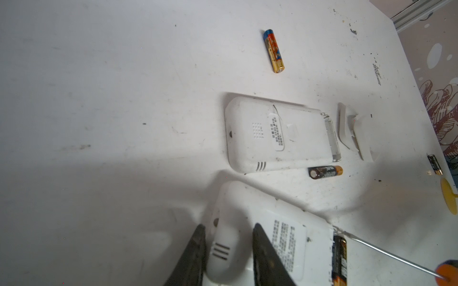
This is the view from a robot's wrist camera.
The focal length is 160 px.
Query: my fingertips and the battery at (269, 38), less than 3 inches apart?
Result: No
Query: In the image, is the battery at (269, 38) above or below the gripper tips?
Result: Above
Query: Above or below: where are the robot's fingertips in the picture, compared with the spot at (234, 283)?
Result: Above
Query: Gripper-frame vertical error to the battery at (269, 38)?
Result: Up 4.0 inches
